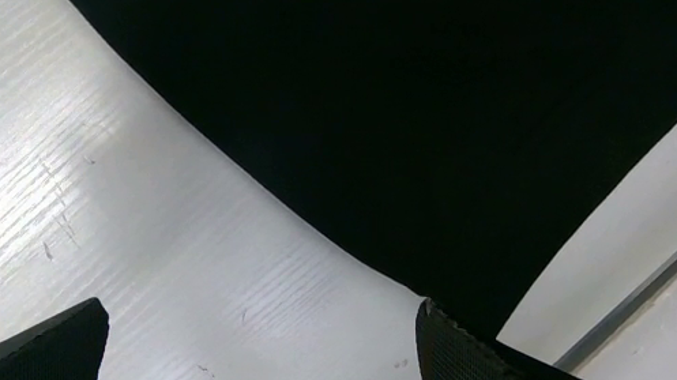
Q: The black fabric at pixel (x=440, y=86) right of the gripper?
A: yes
